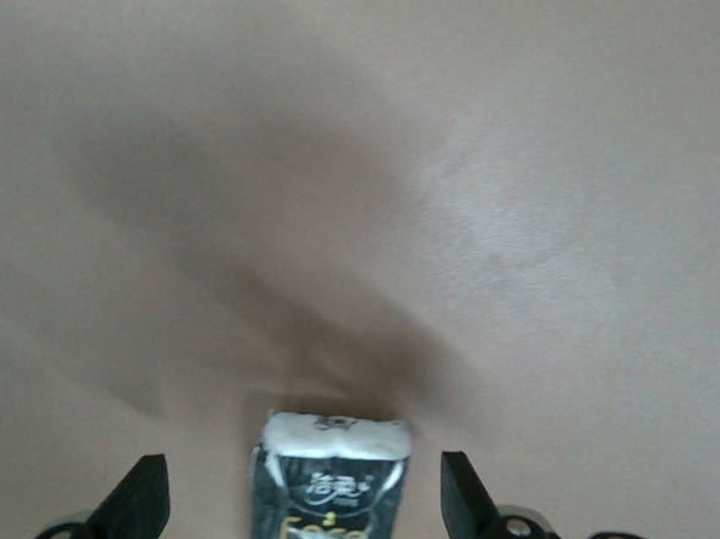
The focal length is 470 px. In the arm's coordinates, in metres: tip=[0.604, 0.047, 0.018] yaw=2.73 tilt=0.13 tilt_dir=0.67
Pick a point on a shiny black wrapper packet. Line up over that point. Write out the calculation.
Shiny black wrapper packet: pixel (327, 498)
Going straight down, the gripper lands at: (305, 462)
Error right in the picture ≈ 0.008 m
Error up in the picture ≈ -0.009 m
Picture right, in the arm's axes = (cos(yaw), sin(yaw)) = (cos(2.73), sin(2.73)) = (-0.916, 0.400)
Picture up, in the arm's axes = (-sin(yaw), cos(yaw)) = (-0.400, -0.916)
Move = error right · picture right + error up · picture up = 0.008 · (-0.916, 0.400) + (-0.009) · (-0.400, -0.916) = (-0.004, 0.011) m
New position = tip + move = (0.604, 0.047) + (-0.004, 0.011) = (0.600, 0.058) m
Distance to move = √((-0.004)² + 0.011²) = 0.012 m
Lined up to begin with (within 0.02 m)? 0.012 < 0.02, so yes
